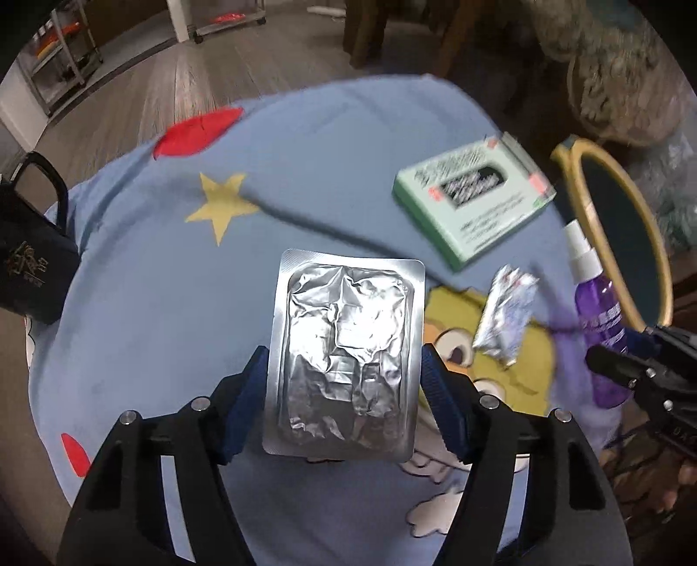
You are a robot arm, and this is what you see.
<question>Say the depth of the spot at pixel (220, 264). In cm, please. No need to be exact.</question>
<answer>16 cm.</answer>
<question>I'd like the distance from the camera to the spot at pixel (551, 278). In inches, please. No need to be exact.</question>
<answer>7 in.</answer>
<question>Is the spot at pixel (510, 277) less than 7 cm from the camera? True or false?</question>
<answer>False.</answer>
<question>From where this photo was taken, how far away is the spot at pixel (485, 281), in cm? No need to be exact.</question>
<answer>16 cm.</answer>
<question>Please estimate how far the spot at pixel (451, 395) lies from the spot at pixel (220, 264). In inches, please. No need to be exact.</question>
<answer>6 in.</answer>
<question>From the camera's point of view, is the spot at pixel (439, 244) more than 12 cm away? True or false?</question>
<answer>True.</answer>
